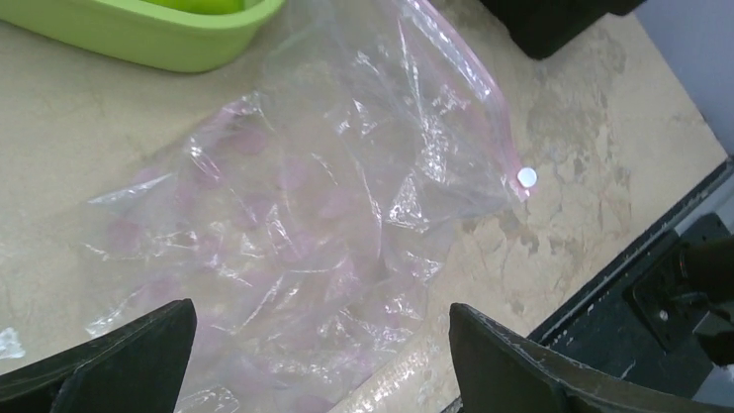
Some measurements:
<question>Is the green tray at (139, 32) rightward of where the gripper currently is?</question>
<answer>No.</answer>
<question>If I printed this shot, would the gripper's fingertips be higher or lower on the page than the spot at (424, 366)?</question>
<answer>Higher.</answer>
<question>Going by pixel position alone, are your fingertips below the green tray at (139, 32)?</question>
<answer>Yes.</answer>
